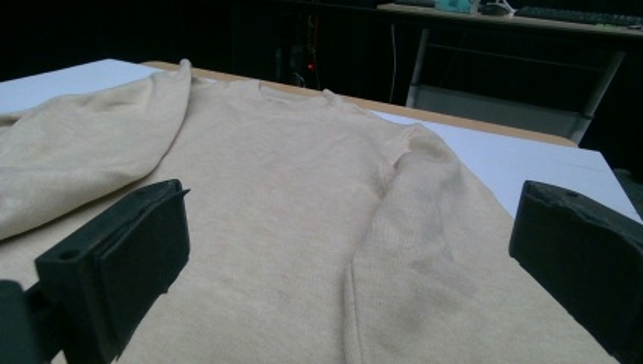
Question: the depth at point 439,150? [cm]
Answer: ~30.9 cm.

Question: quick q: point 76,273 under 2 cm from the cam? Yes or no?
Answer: No.

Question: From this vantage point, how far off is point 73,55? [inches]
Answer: ~50.6 in.

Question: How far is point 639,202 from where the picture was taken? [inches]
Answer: ~60.8 in.

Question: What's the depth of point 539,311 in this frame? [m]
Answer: ~0.187 m.

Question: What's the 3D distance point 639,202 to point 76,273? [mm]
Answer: ~2144 mm.

